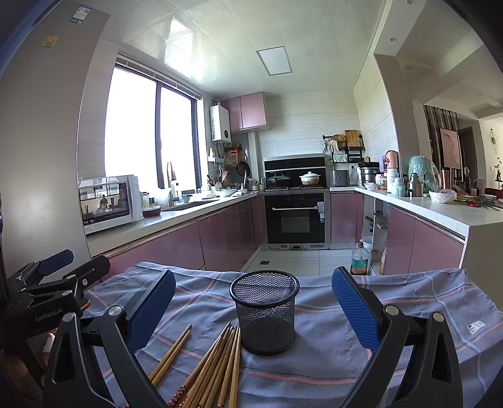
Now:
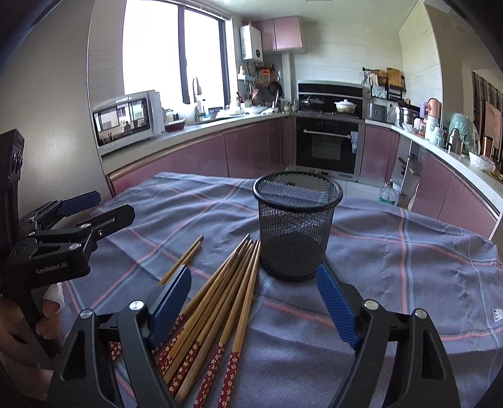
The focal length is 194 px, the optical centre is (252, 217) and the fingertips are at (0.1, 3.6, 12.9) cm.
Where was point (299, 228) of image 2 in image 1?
[268, 315]
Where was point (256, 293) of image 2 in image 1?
[241, 367]
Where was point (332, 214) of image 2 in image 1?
[293, 302]
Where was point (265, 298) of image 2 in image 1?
[249, 369]
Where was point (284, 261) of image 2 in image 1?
[261, 341]
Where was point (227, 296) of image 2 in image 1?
[219, 371]
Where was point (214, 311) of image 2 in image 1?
[209, 382]
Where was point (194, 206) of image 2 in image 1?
[179, 298]
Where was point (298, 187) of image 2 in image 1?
[265, 285]
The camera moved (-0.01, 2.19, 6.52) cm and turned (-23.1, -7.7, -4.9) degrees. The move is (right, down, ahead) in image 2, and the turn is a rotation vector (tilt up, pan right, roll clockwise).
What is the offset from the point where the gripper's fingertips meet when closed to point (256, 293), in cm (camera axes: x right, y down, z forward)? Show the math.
In image 1: (241, 367)
Lens distortion: too large to triangulate
Depth by eye ≈ 19.4 cm
Right of the camera ≈ 0.3 cm
Down from the camera ≈ 8.1 cm
Offset = (right, down, depth) − fingertips = (0.3, 8.1, 19.4) − (0.1, 3.6, 12.9) = (0.2, 4.5, 6.5) cm
Between the fingers? no
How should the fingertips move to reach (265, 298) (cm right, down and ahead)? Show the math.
In image 1: (249, 369)
Lens distortion: too large to triangulate
Depth by eye ≈ 18.8 cm
Right of the camera ≈ 1.3 cm
Down from the camera ≈ 8.5 cm
Offset = (right, down, depth) − fingertips = (1.3, 8.5, 18.8) − (0.1, 3.6, 12.9) = (1.2, 4.9, 5.9) cm
Between the fingers? no
